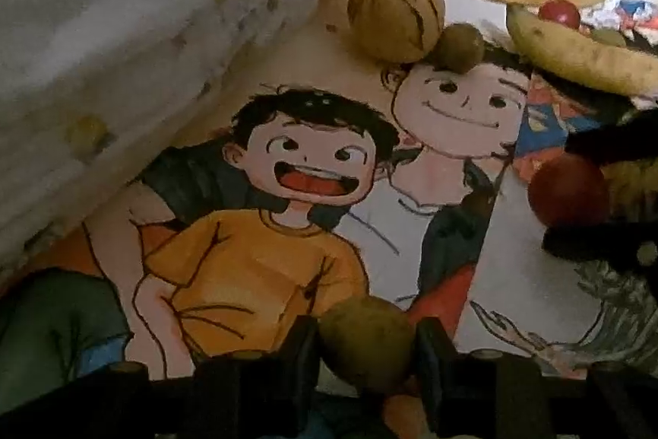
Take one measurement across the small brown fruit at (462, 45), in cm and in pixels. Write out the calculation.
Physical size ≈ 2.9 cm
Edge pixels: (448, 71), (473, 26)
Apparent size = √((473 - 448)² + (71 - 26)²) = 51 px
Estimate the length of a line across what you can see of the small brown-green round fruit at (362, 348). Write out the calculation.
Physical size ≈ 2.5 cm
Edge pixels: (356, 388), (371, 296)
Apparent size = √((371 - 356)² + (388 - 296)²) = 93 px
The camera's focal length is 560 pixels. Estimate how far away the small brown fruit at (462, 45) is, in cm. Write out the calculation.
Distance = focal length × physical size / apparent size = 560 × 2.9 / 51 = 31.8 cm
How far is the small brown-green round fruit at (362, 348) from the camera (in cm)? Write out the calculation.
Distance = focal length × physical size / apparent size = 560 × 2.5 / 93 = 15.1 cm
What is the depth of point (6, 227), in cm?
13.8
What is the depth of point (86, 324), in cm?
17.2
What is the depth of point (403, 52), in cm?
29.4
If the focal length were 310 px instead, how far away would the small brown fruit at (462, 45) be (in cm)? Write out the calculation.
Distance = focal length × physical size / apparent size = 310 × 2.9 / 51 = 17.6 cm
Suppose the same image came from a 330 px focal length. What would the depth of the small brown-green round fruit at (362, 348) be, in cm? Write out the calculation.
Distance = focal length × physical size / apparent size = 330 × 2.5 / 93 = 8.9 cm
